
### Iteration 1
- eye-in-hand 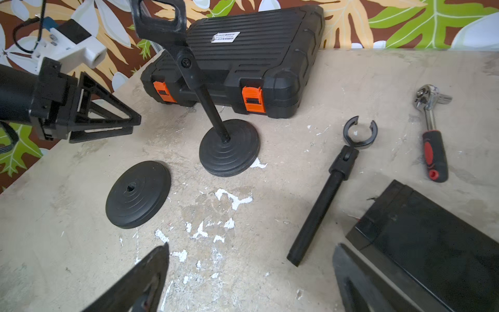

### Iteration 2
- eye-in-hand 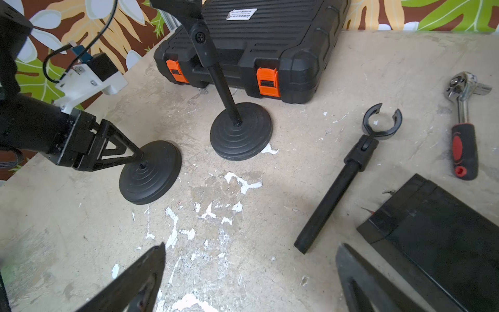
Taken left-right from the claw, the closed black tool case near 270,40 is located 3 centimeters right.
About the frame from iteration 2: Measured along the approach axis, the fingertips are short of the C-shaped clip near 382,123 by 19 centimeters.
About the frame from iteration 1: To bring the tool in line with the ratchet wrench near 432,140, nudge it right.
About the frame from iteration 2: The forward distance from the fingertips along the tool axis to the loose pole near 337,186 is 11 centimeters.
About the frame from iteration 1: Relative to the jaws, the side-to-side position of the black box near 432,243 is 16 centimeters right.
